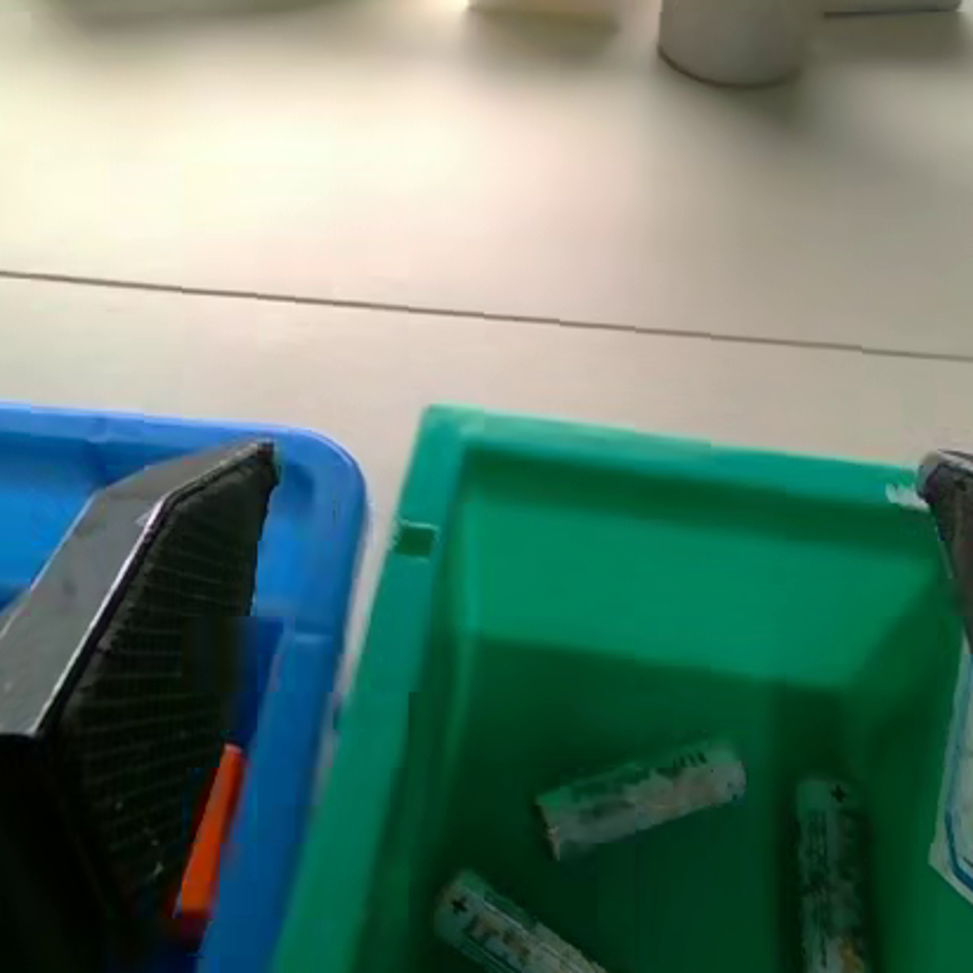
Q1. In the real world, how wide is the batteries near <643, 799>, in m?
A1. The span of the batteries near <643, 799> from edge to edge is 0.015 m.

